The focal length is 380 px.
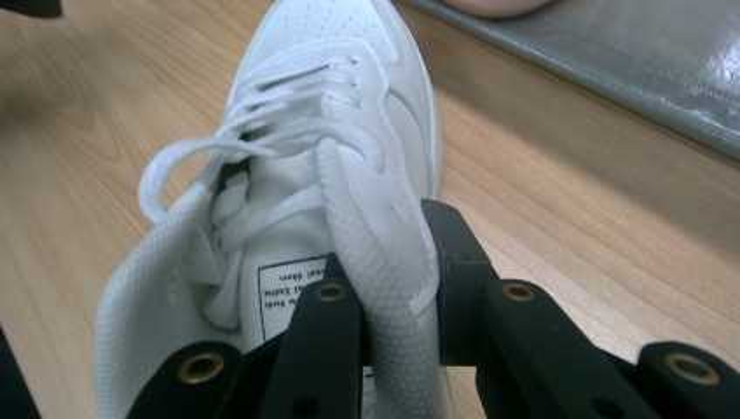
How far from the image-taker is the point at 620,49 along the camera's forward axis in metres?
0.201

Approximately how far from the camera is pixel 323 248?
104 mm

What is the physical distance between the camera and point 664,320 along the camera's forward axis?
14.9 cm

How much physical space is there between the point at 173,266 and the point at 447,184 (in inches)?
5.31

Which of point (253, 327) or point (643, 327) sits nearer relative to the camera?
point (253, 327)

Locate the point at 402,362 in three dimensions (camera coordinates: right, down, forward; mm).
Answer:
(6, 29, 71)

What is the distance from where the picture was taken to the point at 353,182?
8.7 centimetres

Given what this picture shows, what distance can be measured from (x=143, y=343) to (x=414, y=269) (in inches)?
2.34

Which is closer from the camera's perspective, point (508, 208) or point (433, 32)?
point (508, 208)

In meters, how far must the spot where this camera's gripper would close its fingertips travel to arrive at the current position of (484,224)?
0.080

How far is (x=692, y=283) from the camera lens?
152mm

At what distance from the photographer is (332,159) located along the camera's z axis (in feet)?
0.301

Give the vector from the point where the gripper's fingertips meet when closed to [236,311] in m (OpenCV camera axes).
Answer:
(-0.049, 0.025, 0.003)

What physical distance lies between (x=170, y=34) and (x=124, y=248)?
16.9 centimetres

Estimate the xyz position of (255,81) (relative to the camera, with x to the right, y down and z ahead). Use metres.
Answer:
(-0.043, -0.048, 0.143)

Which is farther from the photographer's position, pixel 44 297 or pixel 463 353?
pixel 44 297

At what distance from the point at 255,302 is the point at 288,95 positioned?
0.226 ft

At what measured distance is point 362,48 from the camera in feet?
0.471

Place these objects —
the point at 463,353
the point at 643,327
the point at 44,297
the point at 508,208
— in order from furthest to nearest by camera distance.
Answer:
1. the point at 44,297
2. the point at 508,208
3. the point at 643,327
4. the point at 463,353

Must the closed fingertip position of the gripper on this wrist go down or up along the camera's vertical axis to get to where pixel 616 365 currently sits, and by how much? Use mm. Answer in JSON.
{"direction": "down", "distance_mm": 18}

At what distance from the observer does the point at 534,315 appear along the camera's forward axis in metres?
0.065

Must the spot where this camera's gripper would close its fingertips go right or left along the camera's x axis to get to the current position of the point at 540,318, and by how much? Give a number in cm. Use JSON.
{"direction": "right", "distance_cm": 2.0}

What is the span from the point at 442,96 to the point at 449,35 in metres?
0.047

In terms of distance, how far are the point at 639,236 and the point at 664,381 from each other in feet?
0.442

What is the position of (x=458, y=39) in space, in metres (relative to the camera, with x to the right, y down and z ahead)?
(0.053, -0.102, 0.227)

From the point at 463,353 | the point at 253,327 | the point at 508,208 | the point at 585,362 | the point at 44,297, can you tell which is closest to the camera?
the point at 585,362

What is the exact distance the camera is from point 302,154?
0.112 metres
